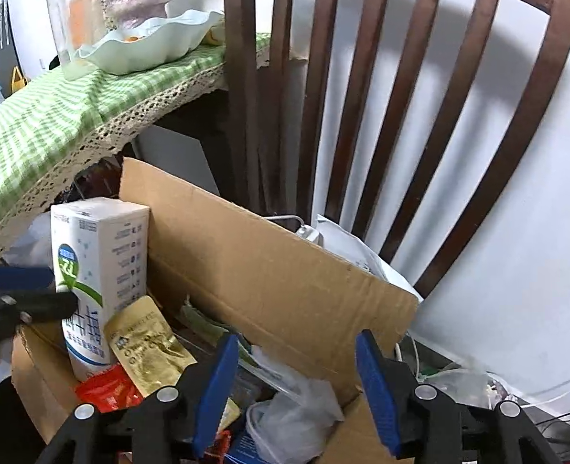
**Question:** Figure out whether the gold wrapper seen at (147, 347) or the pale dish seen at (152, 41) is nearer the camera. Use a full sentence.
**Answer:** Looking at the pale dish seen at (152, 41) and the gold wrapper seen at (147, 347), the camera sits closer to the gold wrapper.

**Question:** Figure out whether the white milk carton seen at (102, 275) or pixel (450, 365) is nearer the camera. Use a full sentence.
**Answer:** Looking at pixel (450, 365) and the white milk carton seen at (102, 275), the camera sits closer to the white milk carton seen at (102, 275).

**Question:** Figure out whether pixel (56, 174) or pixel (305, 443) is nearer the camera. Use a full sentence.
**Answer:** Looking at pixel (305, 443) and pixel (56, 174), the camera sits closer to pixel (305, 443).

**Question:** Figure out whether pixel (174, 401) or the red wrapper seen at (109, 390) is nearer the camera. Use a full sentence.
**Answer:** Looking at the red wrapper seen at (109, 390) and pixel (174, 401), the camera sits closer to pixel (174, 401).

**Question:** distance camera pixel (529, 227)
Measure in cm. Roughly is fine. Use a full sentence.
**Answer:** In this image, the depth of pixel (529, 227) is roughly 35cm.

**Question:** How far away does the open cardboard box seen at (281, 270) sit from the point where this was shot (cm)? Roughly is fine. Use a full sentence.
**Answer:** The photo places the open cardboard box seen at (281, 270) at a depth of 20cm.

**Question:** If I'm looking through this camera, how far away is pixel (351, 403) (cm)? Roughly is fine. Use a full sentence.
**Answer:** The photo places pixel (351, 403) at a depth of 19cm.

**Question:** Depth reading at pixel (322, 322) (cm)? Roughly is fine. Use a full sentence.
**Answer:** The depth at pixel (322, 322) is 19cm.

